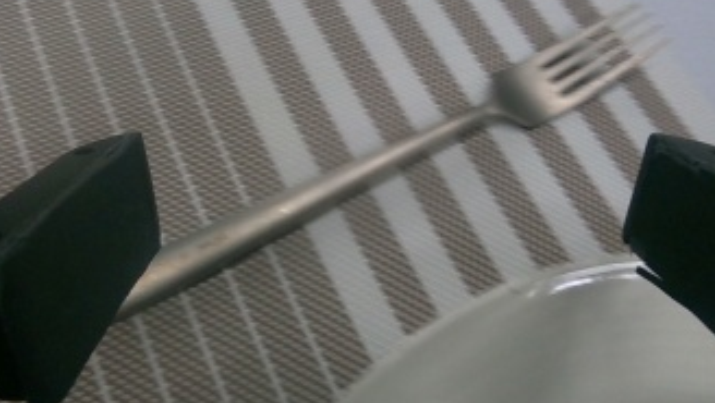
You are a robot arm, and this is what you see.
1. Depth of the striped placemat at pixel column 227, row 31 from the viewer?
15.5cm.
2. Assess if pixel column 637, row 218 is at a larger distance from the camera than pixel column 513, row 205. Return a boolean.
False
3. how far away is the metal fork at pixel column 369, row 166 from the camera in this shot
14.6cm.
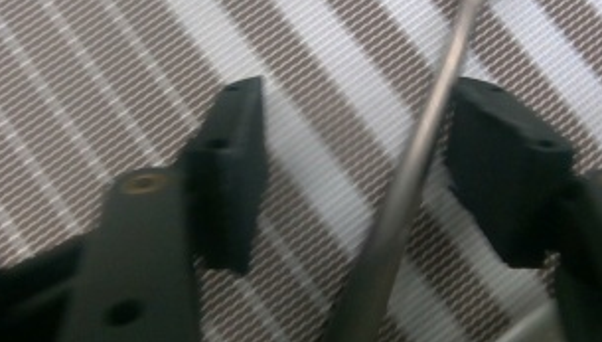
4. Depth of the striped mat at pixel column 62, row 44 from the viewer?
11.2cm.
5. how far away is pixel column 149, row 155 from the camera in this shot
10.9cm.
